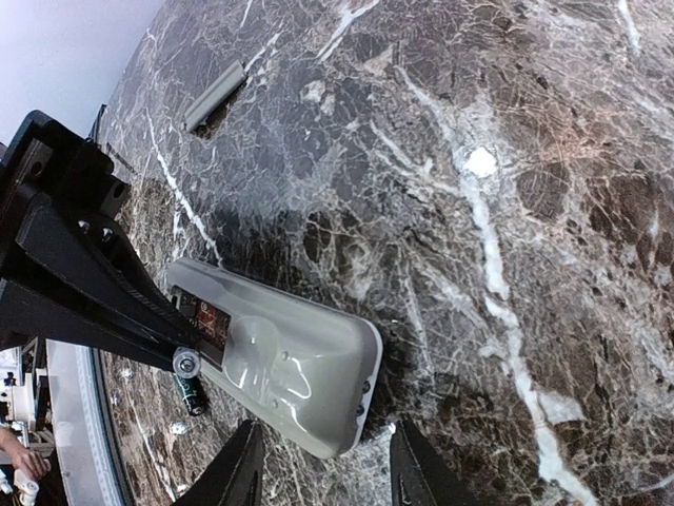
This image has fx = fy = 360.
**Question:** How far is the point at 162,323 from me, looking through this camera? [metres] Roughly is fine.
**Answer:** 0.12 metres

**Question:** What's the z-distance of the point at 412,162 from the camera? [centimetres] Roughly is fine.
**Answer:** 12 centimetres

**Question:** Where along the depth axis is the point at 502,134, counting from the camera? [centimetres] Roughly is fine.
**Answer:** 10 centimetres

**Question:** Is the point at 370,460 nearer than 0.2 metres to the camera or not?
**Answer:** yes

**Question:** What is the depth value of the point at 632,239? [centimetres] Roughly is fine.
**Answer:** 7 centimetres

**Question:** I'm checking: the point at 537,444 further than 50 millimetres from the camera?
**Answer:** yes

